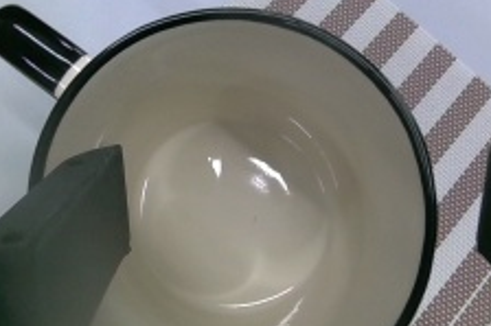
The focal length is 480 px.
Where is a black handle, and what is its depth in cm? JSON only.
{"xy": [18, 38], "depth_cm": 11.9}
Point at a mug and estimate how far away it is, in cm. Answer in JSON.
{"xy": [213, 270], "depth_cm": 18.0}
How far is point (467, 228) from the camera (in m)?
0.200
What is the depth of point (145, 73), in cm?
12.0
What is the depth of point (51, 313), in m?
0.068
